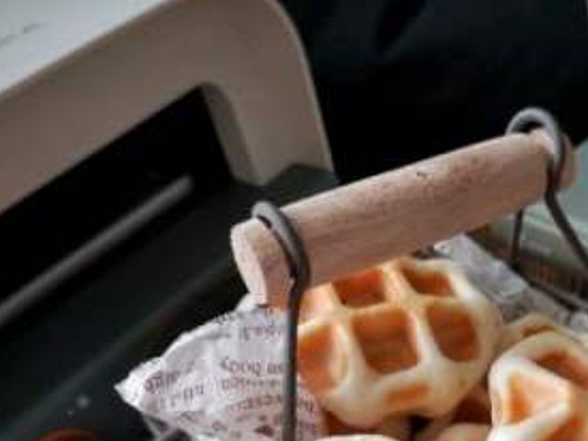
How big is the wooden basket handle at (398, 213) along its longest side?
3.8 inches

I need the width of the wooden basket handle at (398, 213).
0.9 inches

